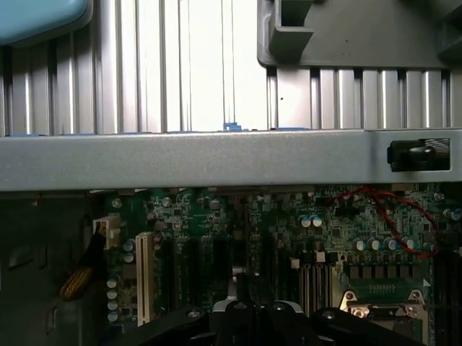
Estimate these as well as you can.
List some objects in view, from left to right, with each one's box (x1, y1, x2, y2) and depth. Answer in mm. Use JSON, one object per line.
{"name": "light blue plastic object", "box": [0, 0, 93, 46], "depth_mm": 214}
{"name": "green computer motherboard", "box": [106, 184, 459, 345], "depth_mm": 224}

